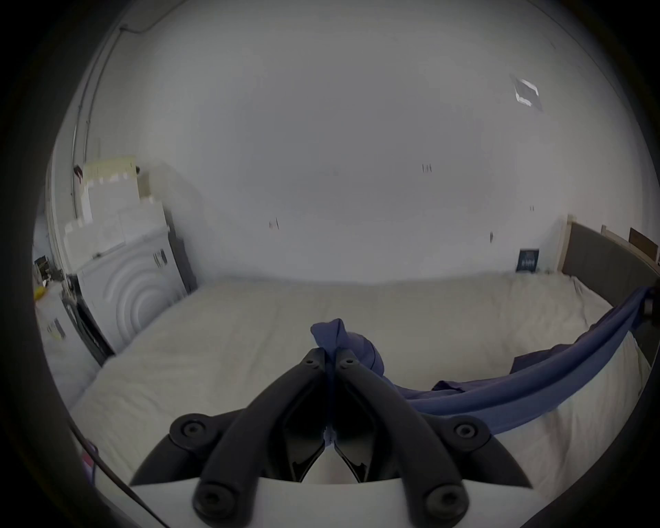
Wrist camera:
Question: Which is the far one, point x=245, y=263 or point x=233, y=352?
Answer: Point x=245, y=263

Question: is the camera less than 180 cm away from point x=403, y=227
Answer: Yep

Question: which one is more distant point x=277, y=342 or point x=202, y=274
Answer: Point x=202, y=274

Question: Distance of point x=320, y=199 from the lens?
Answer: 74.8 cm

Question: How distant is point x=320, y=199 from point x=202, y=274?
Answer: 82.8 cm

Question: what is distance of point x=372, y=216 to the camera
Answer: 74.2 cm

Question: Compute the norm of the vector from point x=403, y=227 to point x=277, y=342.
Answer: 61.8 cm

